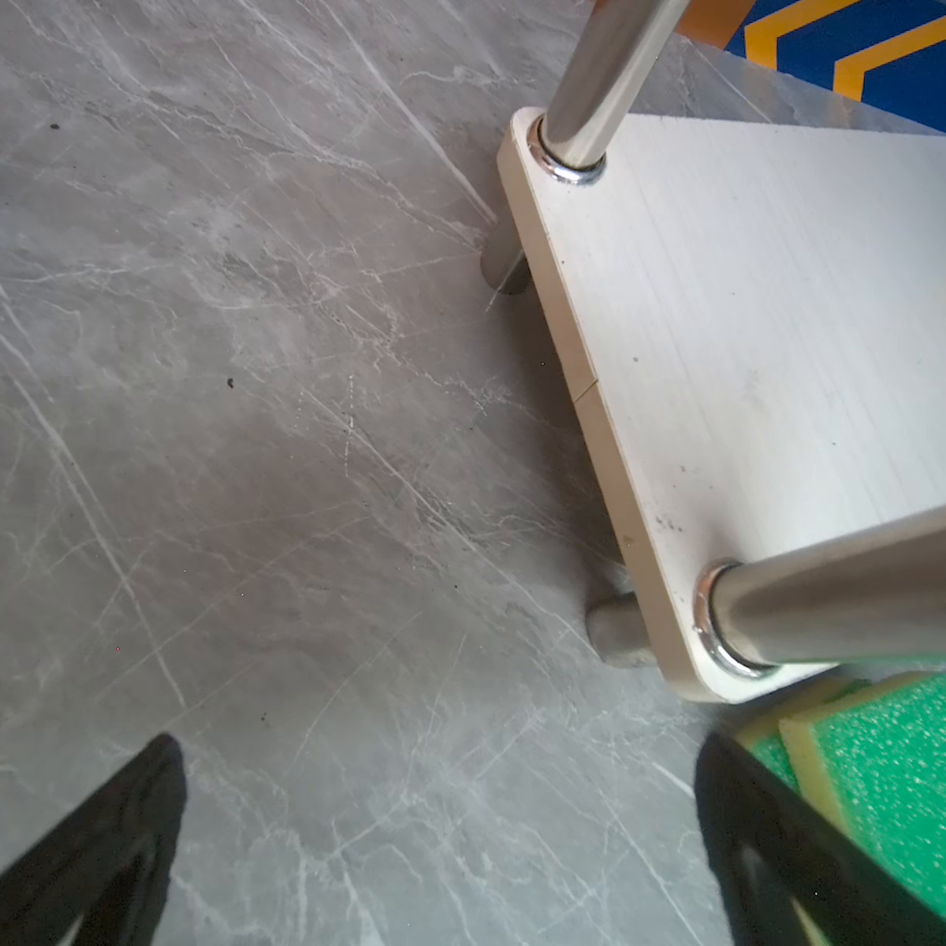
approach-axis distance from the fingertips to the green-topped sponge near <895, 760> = 5.1cm
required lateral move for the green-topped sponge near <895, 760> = right
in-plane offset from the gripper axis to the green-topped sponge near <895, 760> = 15.0cm to the right, then 7.1cm down
